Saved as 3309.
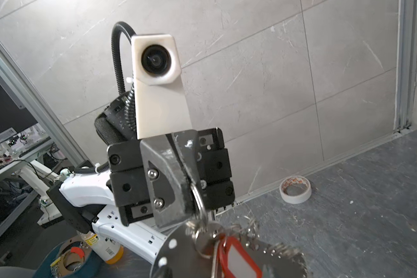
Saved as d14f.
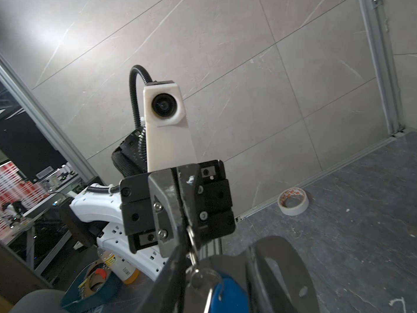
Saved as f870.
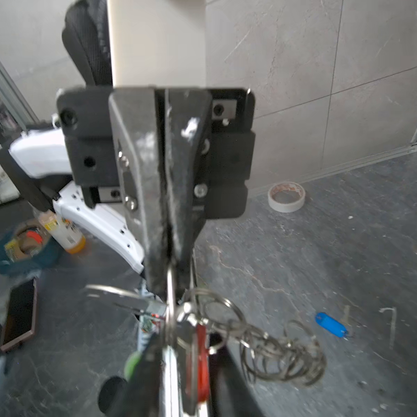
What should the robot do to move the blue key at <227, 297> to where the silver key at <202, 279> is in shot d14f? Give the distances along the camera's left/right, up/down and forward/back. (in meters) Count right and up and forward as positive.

[-0.013, 0.006, 0.003]

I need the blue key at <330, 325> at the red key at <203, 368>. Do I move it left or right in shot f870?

left

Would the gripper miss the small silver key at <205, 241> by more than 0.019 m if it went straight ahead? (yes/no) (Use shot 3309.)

No.

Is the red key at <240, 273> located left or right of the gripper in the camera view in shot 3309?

right

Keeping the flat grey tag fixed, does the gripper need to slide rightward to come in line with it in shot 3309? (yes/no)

No.

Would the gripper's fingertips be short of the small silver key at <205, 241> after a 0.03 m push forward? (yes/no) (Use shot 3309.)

No.

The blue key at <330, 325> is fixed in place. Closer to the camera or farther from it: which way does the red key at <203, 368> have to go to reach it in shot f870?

farther

